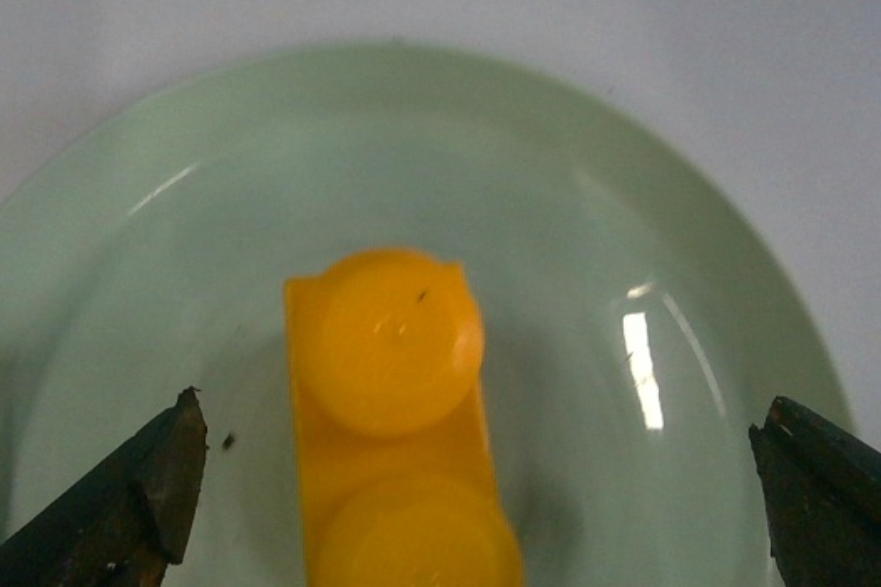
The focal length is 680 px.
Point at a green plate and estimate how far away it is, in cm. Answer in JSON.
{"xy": [117, 216], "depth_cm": 14.1}
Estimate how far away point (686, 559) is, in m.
0.14
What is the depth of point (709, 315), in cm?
15.1
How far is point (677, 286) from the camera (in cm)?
15.3
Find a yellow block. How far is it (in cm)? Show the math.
Pixel: (398, 454)
Opposite edges: (297, 471), (490, 452)
Size in the image = √((490 - 297)² + (471 - 452)²) = 194 px
True size ≈ 2.7 cm
Distance from the camera = focal length × true size / size in the image = 680 × 2.7 / 194 = 9.5 cm
